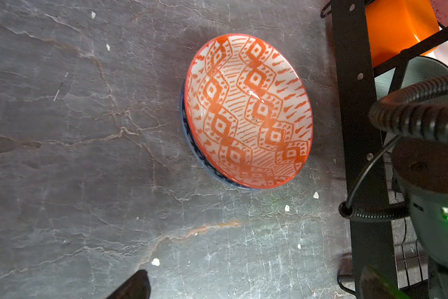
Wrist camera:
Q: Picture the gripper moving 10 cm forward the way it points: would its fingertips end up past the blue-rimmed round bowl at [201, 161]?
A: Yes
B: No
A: A
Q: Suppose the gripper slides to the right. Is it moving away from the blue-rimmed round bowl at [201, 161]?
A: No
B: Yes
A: B
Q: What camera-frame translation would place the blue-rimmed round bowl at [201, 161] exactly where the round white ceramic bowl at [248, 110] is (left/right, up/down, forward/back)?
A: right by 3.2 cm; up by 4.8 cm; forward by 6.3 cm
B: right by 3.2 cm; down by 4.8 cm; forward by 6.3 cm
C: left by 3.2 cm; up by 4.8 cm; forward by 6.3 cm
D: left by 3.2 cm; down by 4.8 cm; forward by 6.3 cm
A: A
